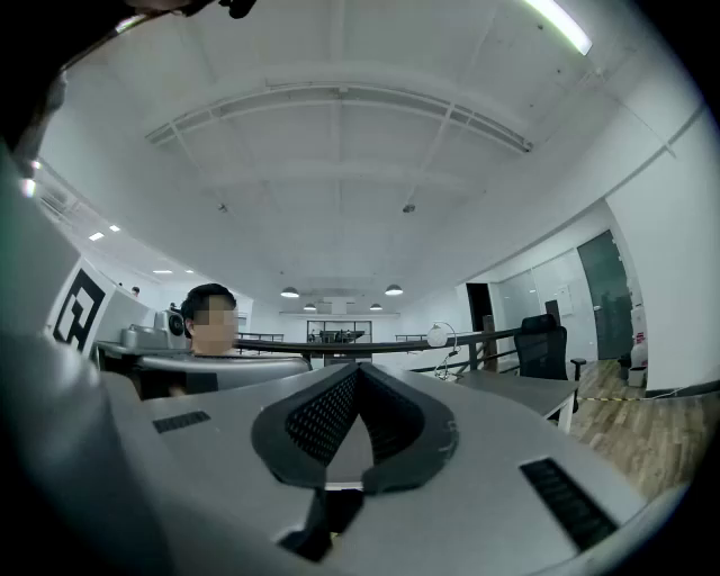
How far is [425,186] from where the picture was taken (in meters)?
2.704

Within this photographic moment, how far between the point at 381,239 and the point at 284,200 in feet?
7.646

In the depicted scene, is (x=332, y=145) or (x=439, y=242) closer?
(x=332, y=145)

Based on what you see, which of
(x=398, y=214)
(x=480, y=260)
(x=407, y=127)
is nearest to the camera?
(x=407, y=127)

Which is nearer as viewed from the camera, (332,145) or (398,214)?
(332,145)

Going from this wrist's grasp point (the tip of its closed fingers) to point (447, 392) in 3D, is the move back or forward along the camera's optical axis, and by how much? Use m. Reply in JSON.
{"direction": "back", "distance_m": 0.042}

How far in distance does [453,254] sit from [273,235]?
13.590 feet

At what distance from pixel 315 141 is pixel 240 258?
335.0 cm

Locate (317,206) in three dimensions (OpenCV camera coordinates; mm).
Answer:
(-815, -1467, 3060)

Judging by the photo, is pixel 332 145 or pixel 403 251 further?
pixel 403 251

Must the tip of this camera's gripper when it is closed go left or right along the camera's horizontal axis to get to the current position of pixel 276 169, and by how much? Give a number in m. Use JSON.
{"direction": "left", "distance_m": 1.346}

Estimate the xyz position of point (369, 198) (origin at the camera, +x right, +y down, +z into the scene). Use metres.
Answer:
(0.176, -1.580, 2.998)

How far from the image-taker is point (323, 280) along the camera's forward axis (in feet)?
18.673

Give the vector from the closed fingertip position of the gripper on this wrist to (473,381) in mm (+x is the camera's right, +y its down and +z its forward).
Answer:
(697, 555, 733)

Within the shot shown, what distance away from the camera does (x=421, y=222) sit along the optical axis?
3.556 metres

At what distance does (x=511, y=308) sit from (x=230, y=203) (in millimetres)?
6905

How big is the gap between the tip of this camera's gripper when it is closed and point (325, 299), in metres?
6.948

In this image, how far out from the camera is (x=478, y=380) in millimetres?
842

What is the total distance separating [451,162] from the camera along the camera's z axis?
2.181 m

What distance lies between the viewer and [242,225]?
10.210ft

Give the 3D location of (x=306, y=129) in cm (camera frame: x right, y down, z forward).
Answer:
(-74.1, -211.4, 182.1)

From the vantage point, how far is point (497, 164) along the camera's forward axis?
2.024 metres

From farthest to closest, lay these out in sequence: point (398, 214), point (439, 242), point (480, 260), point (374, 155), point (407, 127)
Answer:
point (439, 242), point (398, 214), point (480, 260), point (374, 155), point (407, 127)

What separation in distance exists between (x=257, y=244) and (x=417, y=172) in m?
3.774

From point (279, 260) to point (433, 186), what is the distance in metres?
4.078

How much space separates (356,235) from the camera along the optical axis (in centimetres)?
387.3

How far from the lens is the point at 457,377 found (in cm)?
93.5
